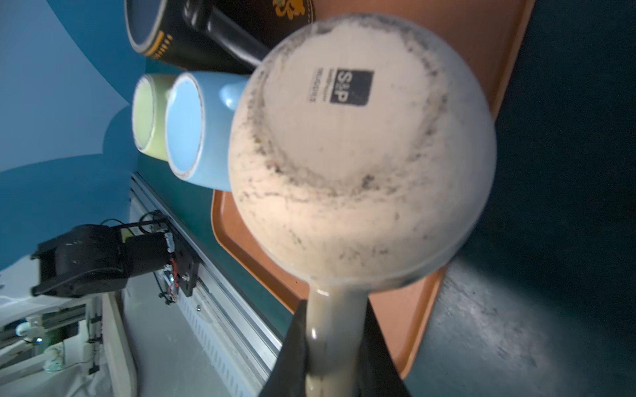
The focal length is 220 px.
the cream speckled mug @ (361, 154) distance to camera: 6 centimetres
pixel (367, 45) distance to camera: 6 centimetres
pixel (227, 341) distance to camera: 30 centimetres
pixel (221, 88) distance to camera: 12 centimetres
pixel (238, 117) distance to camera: 7 centimetres
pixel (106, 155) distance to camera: 53 centimetres
